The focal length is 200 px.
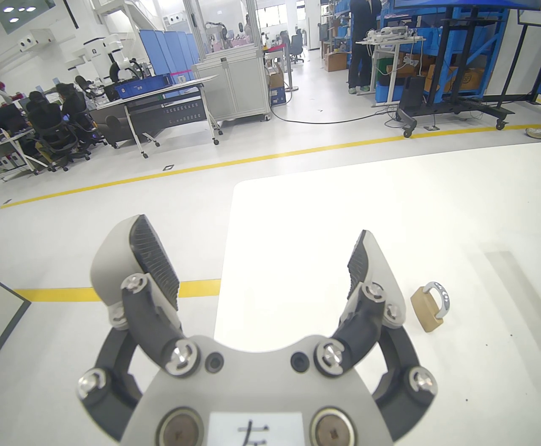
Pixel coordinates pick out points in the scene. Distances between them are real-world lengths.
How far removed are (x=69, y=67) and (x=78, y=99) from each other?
1.649 ft

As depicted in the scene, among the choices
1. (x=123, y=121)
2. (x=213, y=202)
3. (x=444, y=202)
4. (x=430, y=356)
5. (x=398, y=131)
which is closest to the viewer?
(x=430, y=356)

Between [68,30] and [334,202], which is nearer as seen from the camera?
[334,202]

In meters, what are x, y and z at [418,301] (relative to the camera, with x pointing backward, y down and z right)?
(-0.241, 0.096, 0.194)

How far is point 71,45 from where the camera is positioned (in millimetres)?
4663

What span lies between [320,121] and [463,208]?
2659mm

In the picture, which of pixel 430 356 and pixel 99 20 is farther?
pixel 99 20

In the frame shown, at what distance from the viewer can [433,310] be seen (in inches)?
8.71

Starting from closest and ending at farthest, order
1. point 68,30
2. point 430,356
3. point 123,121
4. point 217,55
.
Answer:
point 430,356 → point 217,55 → point 123,121 → point 68,30

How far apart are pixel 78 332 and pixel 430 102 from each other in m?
3.49

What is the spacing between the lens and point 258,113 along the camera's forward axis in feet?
9.80

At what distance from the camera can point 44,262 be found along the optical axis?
1560mm

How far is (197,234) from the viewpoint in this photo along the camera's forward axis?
4.849 ft

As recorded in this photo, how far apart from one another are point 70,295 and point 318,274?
5.613ft

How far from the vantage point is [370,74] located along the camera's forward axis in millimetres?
3133

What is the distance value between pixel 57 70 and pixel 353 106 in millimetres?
6925

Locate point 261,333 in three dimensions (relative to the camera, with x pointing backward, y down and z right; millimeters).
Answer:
(-267, 147, -2)

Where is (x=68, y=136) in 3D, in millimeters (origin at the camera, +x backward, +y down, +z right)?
(-3222, -1489, -3324)

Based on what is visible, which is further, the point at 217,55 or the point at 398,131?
the point at 217,55

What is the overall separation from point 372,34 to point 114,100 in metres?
3.50

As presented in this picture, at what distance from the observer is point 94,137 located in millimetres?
3750

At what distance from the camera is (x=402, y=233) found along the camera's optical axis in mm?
335

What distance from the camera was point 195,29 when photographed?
2435mm
